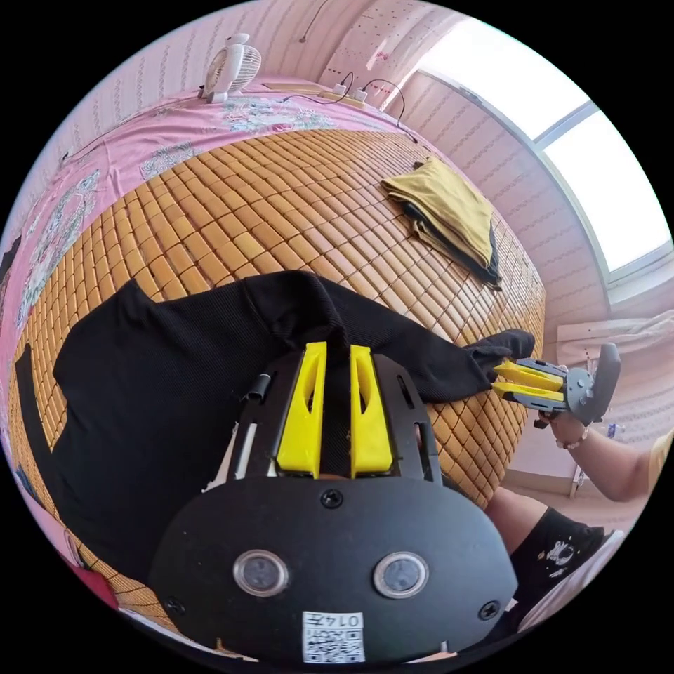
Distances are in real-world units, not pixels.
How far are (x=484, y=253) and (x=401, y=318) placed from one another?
0.858ft

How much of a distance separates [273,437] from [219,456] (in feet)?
0.46

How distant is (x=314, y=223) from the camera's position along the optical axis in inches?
9.31

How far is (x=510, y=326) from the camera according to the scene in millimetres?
356

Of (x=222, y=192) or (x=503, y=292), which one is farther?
(x=503, y=292)

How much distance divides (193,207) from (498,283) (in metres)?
0.57

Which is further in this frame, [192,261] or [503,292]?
[503,292]

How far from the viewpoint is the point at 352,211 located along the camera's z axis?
10.43 inches

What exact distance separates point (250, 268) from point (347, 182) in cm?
24.5

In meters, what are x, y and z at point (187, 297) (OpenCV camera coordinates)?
(-0.151, -0.048, 0.162)

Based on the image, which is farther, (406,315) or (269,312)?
(406,315)

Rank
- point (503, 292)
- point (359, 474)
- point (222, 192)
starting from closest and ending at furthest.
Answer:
1. point (359, 474)
2. point (222, 192)
3. point (503, 292)

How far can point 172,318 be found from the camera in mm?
154

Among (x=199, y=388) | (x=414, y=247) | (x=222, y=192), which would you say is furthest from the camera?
(x=414, y=247)

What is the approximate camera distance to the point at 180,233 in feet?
0.57

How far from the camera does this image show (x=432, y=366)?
0.23 meters

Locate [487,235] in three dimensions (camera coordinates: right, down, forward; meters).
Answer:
(0.355, -0.260, 0.346)

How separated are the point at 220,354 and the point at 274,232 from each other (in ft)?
0.52

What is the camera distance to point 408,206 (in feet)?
0.93

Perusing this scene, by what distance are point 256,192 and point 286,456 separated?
31.5 cm

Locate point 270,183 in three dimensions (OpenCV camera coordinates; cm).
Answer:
(-10.2, -24.3, 22.9)

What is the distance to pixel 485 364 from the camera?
0.909 ft

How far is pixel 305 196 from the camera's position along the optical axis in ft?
0.80
